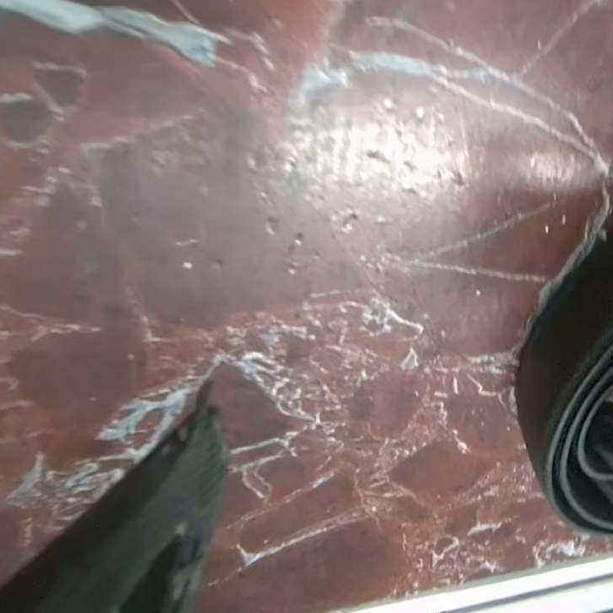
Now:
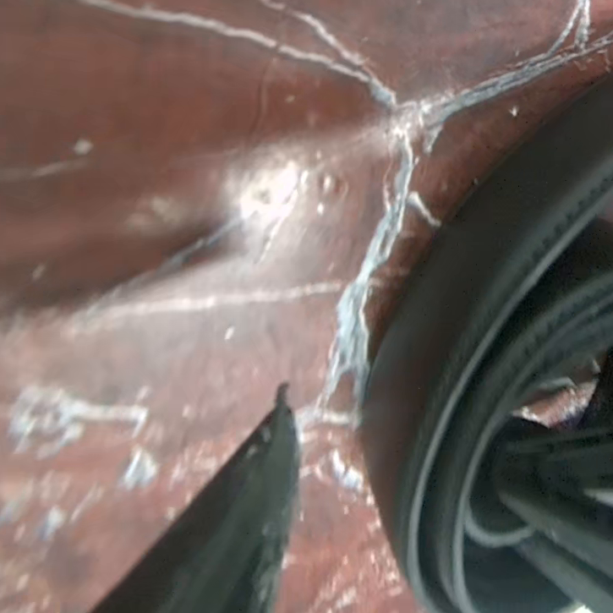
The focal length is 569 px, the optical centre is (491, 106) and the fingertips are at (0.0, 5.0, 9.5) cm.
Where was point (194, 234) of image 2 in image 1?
[476, 230]
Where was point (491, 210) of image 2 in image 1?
out of view
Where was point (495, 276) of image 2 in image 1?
out of view
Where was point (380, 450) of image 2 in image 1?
[531, 395]
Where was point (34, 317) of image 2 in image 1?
[389, 258]
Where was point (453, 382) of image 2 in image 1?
[596, 359]
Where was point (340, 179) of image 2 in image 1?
[562, 213]
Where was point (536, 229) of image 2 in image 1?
out of view
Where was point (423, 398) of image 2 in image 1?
[571, 365]
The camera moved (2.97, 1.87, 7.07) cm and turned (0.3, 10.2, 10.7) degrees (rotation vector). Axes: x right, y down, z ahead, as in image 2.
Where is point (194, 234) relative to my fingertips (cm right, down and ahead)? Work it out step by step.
Same point in image 1: (476, 230)
Lens distortion: small
Without the rotation = (476, 230) rotated by (-0.3, -10.2, -10.7) degrees = (398, 245)
Disparity in x = 398 − 194 = 204 px
Pixels from centre = 398 − 491 = -93 px
Depth = (focal length × move right − pixels from centre × move ahead) / disparity = (569 × 2.97 − (-93) × 7.07) / 204 = (1689.93 − (-657.51)) / 204 = 2347.44 / 204 = 11.5 cm
Right of the camera ≈ -6.0 cm
Down from the camera ≈ 2.4 cm
Offset = (right, down, depth) − fingertips = (-6.0, 2.4, 11.5) − (0.0, 5.0, 9.5) = (-6.0, -2.6, 2.0) cm
Is that point where the fingertips would close? no
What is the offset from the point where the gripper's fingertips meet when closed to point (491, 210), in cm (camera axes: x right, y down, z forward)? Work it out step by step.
Same point in image 1: out of view, so can't triangulate
Estimated depth ≈ 13.9 cm
Right of the camera = (x − centre x) × depth / focal length = (491 − 491) × 13.9 / 569 = 0.0 cm
Down from the camera = (y − centre y) × depth / focal length = (210 − 106) × 13.9 / 569 = 2.5 cm
Offset = (right, down, depth) − fingertips = (0.0, 2.5, 13.9) − (0.0, 5.0, 9.5) = (0.0, -2.5, 4.4) cm
Is that point where the fingertips would close? no
